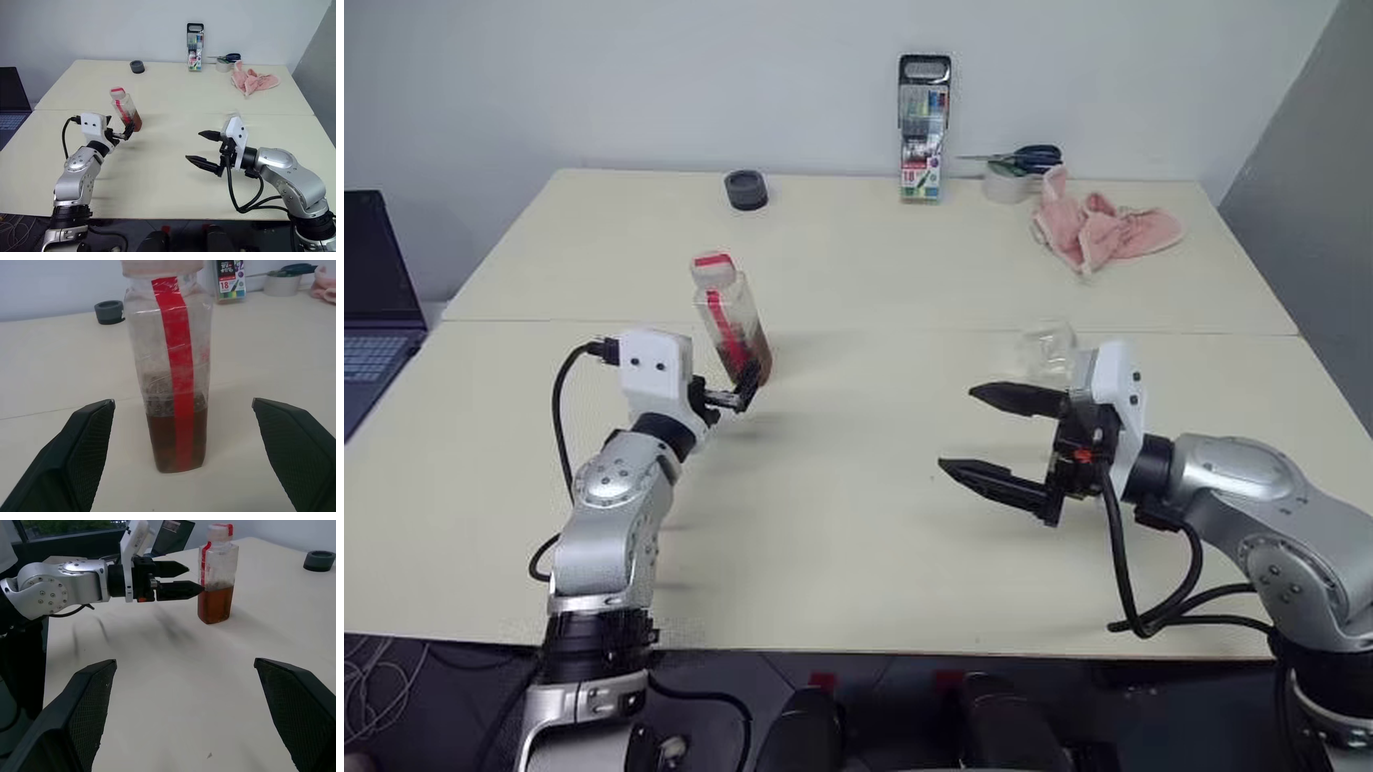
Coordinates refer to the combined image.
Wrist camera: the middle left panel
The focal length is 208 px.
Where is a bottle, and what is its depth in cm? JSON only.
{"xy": [170, 365], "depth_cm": 11.5}
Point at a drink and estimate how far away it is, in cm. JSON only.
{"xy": [178, 441], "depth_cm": 14.6}
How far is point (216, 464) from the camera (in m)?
0.17
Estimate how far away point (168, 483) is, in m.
0.16
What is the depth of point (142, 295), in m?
0.10
